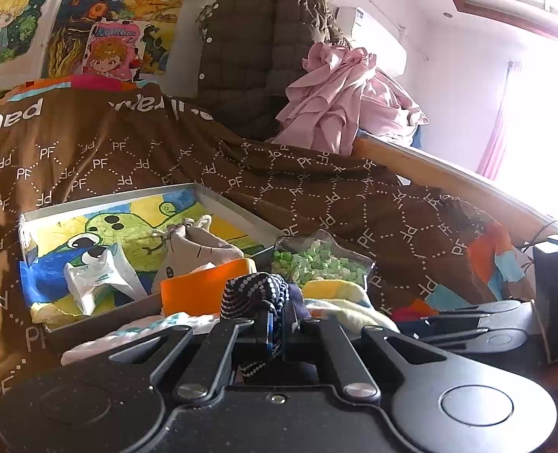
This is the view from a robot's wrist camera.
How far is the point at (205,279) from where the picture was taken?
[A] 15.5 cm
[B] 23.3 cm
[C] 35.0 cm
B
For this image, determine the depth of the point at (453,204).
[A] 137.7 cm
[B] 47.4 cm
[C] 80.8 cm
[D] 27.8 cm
B
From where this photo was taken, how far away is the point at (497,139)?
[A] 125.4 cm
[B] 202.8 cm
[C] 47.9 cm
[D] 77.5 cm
B
